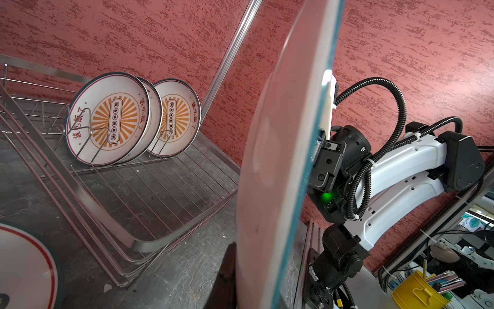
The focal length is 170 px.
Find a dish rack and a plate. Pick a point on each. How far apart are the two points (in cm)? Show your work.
Dish rack: at (132, 207), depth ≈ 32.4 cm
Plate: at (108, 113), depth ≈ 34.4 cm
Gap across the image ≈ 18.0 cm
Depth gap = 34.4 - 32.4 = 2.0 cm
Straight-line distance = √(gap across the image² + depth gap²) = √(18.0² + 2.0²) = 18.1 cm
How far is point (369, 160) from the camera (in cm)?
29.1
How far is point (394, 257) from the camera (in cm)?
62.6
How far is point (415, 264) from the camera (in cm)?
61.7
